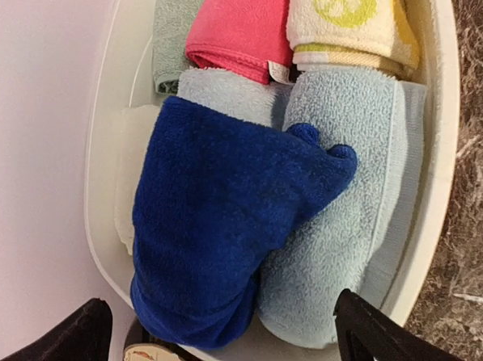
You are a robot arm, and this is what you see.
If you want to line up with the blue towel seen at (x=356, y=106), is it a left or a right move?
Should be right.
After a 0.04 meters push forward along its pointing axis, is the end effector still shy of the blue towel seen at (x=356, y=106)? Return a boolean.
true
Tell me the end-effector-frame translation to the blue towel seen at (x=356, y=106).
It's 0.063 meters to the right, 0.066 meters up and 0.058 meters forward in the gripper's frame.
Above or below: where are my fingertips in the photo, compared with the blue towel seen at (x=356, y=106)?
The fingertips appear below the blue towel seen at (x=356, y=106) in the photo.
